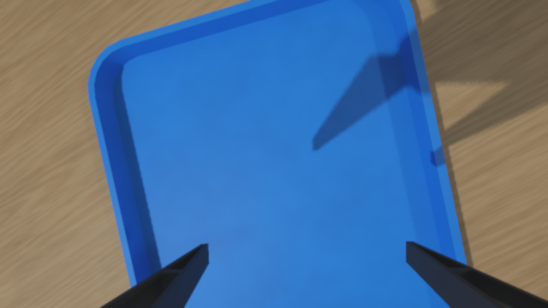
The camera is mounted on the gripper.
Looking at this photo, what's the depth of the tray located at 278,153 in millimeters? Just the number. -> 195
which of the spot at pixel 166,149 and the spot at pixel 446,185 does the camera see from farther away -> spot at pixel 166,149
Depth reading at the spot at pixel 408,26 in millimeters? Just the number. -> 162
What is the Euclidean distance between the spot at pixel 323,253 and the tray located at 278,153 in millimeters? Just the number. -> 95
